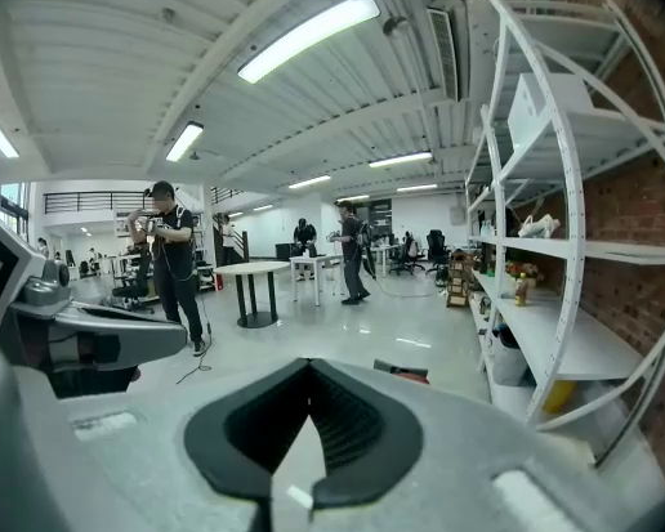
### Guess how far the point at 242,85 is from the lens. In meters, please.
Depth: 1.59 m.

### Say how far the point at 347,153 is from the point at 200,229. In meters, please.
Just about 3.75 m.

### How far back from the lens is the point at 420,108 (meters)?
2.01 m, roughly.

